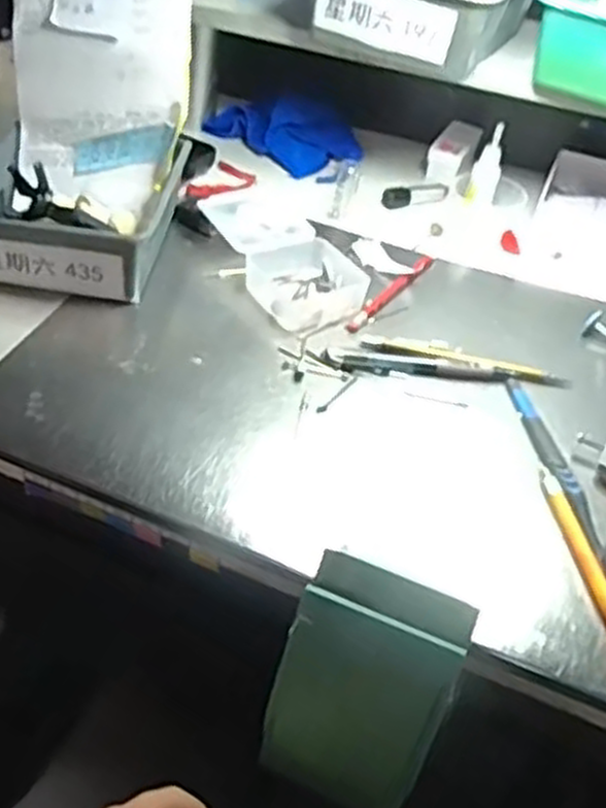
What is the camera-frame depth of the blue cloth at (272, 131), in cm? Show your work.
Edges: (202, 127), (362, 156)
Real size across the line of sight: about 16.7 cm
Apparent size = sqrt((362 - 202)^2 + (156 - 127)^2) = 163 px
Focal length: about 830 px
Depth = focal length * real size / apparent size = 830 * 16.7 / 163 = 85.0 cm
